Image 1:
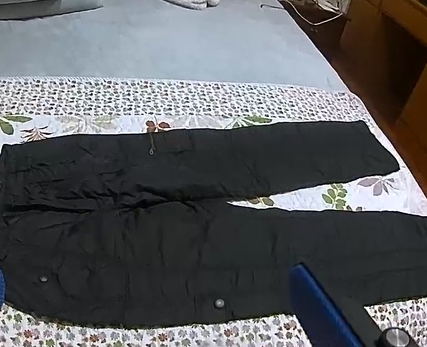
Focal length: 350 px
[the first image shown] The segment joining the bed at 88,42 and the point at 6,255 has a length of 802 millimetres.
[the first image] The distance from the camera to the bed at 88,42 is 1029 millimetres.
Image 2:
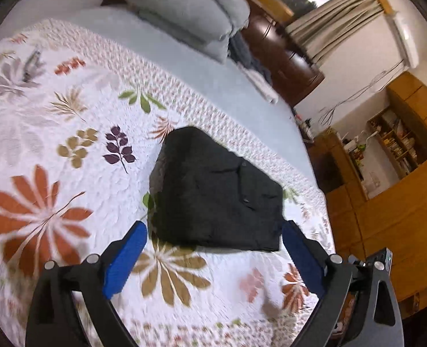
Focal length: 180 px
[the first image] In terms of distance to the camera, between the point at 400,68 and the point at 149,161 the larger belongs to the point at 400,68.
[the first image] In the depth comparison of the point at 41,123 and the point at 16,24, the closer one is the point at 41,123.
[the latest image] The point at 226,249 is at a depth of 344 millimetres.
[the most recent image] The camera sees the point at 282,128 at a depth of 1057 millimetres.
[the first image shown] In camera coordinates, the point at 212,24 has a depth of 1282 millimetres.
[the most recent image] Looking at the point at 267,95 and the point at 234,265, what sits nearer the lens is the point at 234,265.
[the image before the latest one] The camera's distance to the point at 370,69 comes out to 2215 millimetres.
